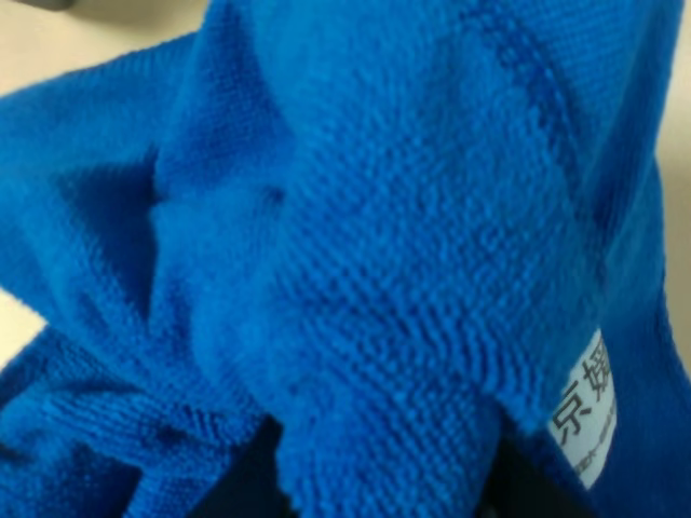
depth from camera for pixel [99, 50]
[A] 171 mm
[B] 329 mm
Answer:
[B] 329 mm
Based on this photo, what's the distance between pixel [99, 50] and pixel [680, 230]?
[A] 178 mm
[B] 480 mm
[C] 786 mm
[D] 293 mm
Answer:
[D] 293 mm
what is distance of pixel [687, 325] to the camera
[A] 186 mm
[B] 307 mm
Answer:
[B] 307 mm
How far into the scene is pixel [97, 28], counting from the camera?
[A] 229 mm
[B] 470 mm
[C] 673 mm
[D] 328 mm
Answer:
[D] 328 mm
